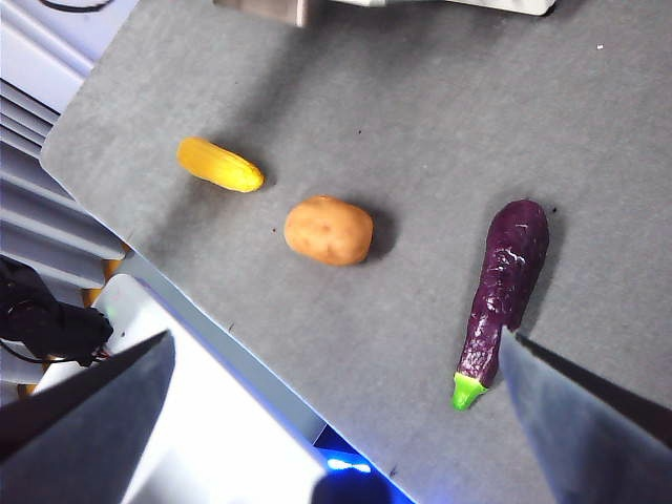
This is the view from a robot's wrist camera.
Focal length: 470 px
Input: Say the depth of pixel <347, 321>. Use meters. No need to be exact.
Output: 0.44
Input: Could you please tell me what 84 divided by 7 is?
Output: It is 12.
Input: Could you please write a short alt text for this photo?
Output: A robot's wrist camera looks down at a few vegetable-like items spread out on a grey surface.
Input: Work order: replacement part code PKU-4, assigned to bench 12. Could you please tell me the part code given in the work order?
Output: The part code in the work order is PKU-4.
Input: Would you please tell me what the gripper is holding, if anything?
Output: The gripper doesn't appear to be holding anything.
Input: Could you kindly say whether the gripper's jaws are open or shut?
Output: The jaws are open, with a wide gap between them.
Input: Give the depth of the eggplant at pixel <503, 289> relative to the camera. Use meters. No need to be exact.
Output: 0.35
